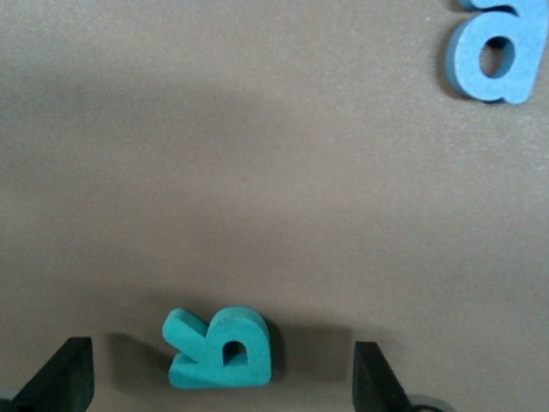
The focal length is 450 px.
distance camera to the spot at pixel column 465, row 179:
14.1 centimeters.
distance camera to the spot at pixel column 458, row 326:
15.2 centimeters.
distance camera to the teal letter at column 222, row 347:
14.3 centimeters.
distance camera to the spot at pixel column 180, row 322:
14.2 centimeters.
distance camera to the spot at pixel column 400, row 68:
13.3 centimeters.
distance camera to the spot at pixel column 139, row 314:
15.0 centimeters.
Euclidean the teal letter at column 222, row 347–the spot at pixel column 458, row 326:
7.7 centimeters.
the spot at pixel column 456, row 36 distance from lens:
12.8 centimeters.
